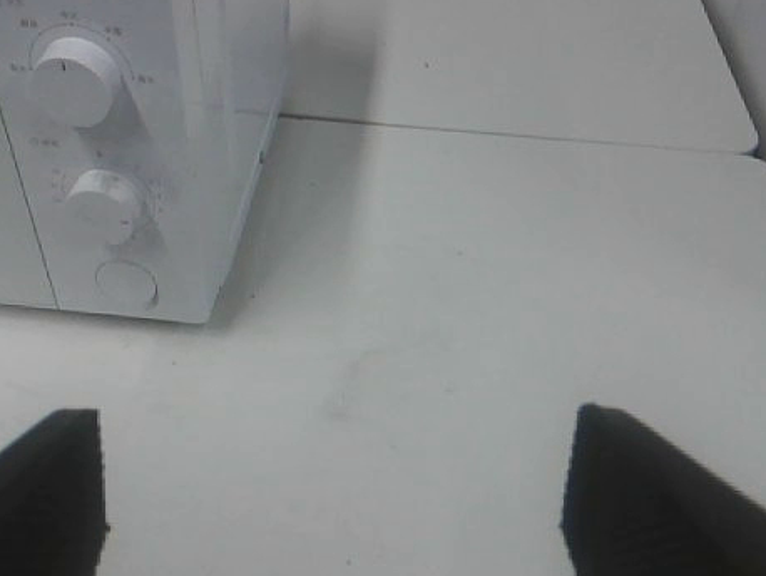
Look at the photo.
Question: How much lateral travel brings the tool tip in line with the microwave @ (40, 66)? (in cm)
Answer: 12.1 centimetres left

